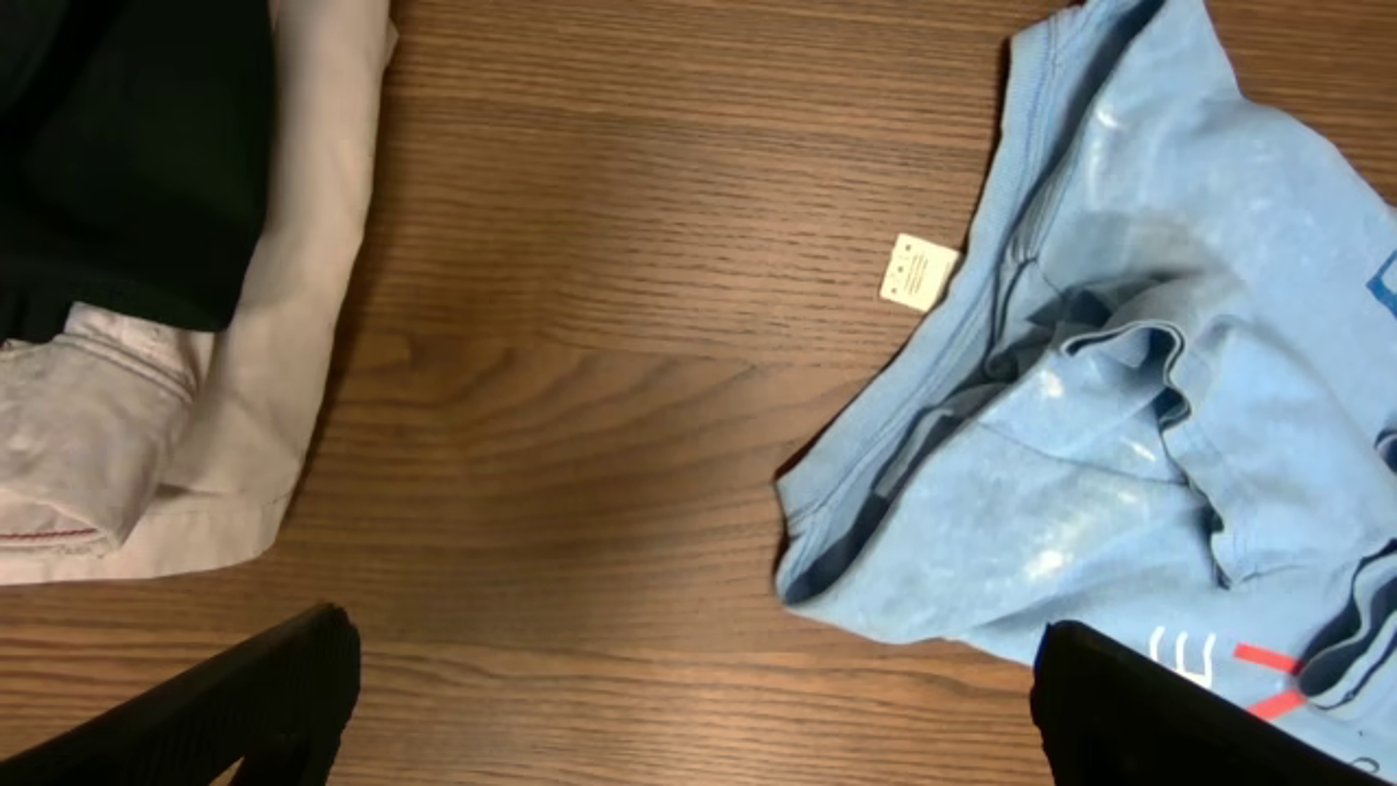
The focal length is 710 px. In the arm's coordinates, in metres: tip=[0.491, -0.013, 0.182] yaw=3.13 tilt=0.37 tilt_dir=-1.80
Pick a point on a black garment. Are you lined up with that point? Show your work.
Black garment: pixel (138, 77)
Spot straight below the gripper: (660, 432)
Error right in the picture ≈ -0.118 m
Error up in the picture ≈ 0.098 m
Picture right, in the arm's axes = (cos(yaw), sin(yaw)) = (cos(3.13), sin(3.13)) = (-1.000, 0.012)
Picture up, in the arm's axes = (-sin(yaw), cos(yaw)) = (-0.012, -1.000)
Move = error right * picture right + error up * picture up = -0.118 * (-1.000, 0.012) + 0.098 * (-0.012, -1.000) = (0.117, -0.099) m
Goal = tip + move = (0.491, -0.013) + (0.117, -0.099) = (0.608, -0.112) m
Distance to move = sqrt(0.117^2 + (-0.099)^2) = 0.153 m
Lined up (within 0.02 m)? 0.153 >= 0.02, so no
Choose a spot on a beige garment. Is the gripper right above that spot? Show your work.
Beige garment: pixel (206, 527)
Spot straight below the gripper: (660, 432)
Error right in the picture ≈ -0.153 m
Error up in the picture ≈ -0.026 m
Picture right, in the arm's axes = (cos(yaw), sin(yaw)) = (cos(3.13), sin(3.13)) = (-1.000, 0.012)
Picture up, in the arm's axes = (-sin(yaw), cos(yaw)) = (-0.012, -1.000)
Move = error right * picture right + error up * picture up = -0.153 * (-1.000, 0.012) + (-0.026) * (-0.012, -1.000) = (0.153, 0.024) m
Goal = tip + move = (0.491, -0.013) + (0.153, 0.024) = (0.644, 0.011) m
Distance to move = sqrt(0.153^2 + 0.024^2) = 0.155 m
Lined up (within 0.02 m)? 0.155 >= 0.02, so no
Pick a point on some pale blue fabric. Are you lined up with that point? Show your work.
Pale blue fabric: pixel (1107, 461)
Spot straight below the gripper: (660, 432)
Error right in the picture ≈ 0.171 m
Error up in the picture ≈ -0.008 m
Picture right, in the arm's axes = (cos(yaw), sin(yaw)) = (cos(3.13), sin(3.13)) = (-1.000, 0.012)
Picture up, in the arm's axes = (-sin(yaw), cos(yaw)) = (-0.012, -1.000)
Move = error right * picture right + error up * picture up = 0.171 * (-1.000, 0.012) + (-0.008) * (-0.012, -1.000) = (-0.171, 0.010) m
Goal = tip + move = (0.491, -0.013) + (-0.171, 0.010) = (0.320, -0.003) m
Distance to move = sqrt((-0.171)^2 + 0.010^2) = 0.171 m
Lined up (within 0.02 m)? 0.171 >= 0.02, so no
